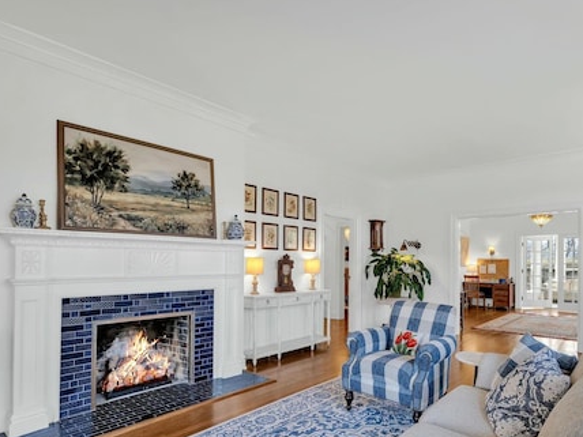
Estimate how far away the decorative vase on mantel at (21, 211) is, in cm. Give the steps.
Opposite edges: (23, 193), (23, 228)
Physical span ≈ 24.8 cm
Span in the image = 228 - 193 = 35 px
Focal length ≈ 390 px
Distance = focal length * physical span / span in the image = 390 * 24.8 / 35 = 276.3 cm
